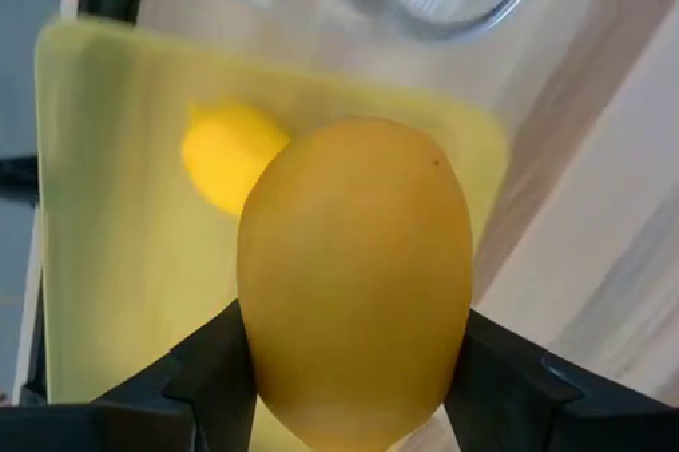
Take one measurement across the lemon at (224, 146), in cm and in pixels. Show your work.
Physical size ≈ 4.6 cm
Opposite edges: (196, 189), (252, 107)
Size in the image = √((252 - 196)² + (189 - 107)²) = 99 px
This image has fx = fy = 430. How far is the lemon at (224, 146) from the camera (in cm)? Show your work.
Depth = focal length × physical size / size in the image = 430 × 4.6 / 99 = 20.0 cm
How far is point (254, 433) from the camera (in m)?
0.297
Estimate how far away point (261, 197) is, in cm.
8.5
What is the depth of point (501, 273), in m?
0.221
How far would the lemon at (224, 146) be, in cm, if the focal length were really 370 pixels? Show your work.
Depth = focal length × physical size / size in the image = 370 × 4.6 / 99 = 17.2 cm
